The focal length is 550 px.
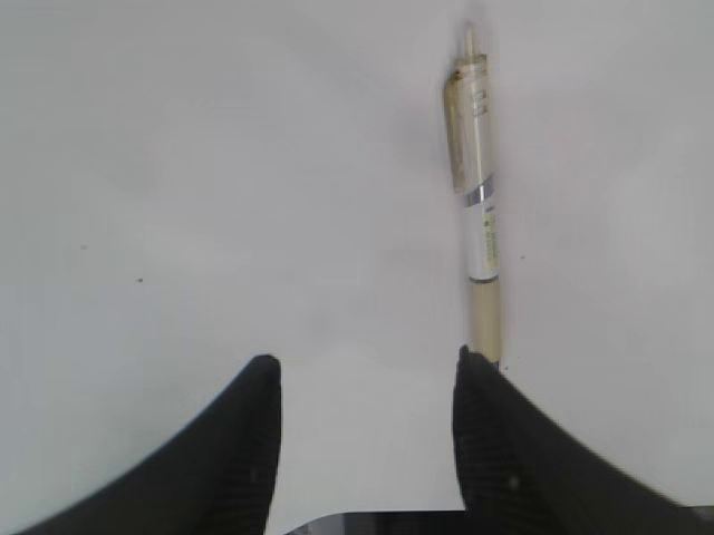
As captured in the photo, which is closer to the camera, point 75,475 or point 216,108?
point 216,108

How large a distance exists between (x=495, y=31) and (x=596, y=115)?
0.05m

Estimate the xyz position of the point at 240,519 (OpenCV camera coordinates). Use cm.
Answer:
(-1.8, 4.2, 8.6)

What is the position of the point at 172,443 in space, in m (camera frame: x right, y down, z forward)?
(-0.028, 0.029, 0.084)

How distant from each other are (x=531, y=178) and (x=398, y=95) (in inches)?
2.36

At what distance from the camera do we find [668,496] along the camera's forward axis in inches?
10.64

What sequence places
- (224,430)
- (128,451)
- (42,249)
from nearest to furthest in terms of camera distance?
(224,430), (42,249), (128,451)

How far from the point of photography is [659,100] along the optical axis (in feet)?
0.65

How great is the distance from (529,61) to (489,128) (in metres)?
0.03

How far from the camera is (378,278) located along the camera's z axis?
22.8 centimetres

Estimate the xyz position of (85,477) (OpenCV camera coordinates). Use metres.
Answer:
(-0.133, 0.112, 0.271)

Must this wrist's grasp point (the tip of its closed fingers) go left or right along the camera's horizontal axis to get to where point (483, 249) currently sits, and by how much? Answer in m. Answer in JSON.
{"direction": "right", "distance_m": 0.046}

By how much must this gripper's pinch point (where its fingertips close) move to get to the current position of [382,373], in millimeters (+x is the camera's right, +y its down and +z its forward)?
(9, 24, 125)

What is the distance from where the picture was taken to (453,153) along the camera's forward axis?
20.4 centimetres

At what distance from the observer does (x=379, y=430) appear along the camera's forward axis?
0.26 m

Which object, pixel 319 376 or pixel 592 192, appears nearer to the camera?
pixel 592 192

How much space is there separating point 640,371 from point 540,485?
7.84 inches

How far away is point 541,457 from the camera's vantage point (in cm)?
7.9

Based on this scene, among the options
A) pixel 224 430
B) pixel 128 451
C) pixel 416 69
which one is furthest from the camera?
pixel 128 451

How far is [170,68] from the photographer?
199 millimetres

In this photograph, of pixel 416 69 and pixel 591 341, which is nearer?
pixel 416 69

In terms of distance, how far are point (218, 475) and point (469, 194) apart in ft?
0.51

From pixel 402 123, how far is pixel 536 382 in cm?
13.0

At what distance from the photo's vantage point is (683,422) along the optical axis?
0.828ft

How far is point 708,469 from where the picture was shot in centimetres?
26.3

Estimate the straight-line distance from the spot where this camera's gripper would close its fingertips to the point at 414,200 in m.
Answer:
0.11

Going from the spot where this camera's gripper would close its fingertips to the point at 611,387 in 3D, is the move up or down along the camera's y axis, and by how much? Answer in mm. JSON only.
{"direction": "down", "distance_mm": 30}
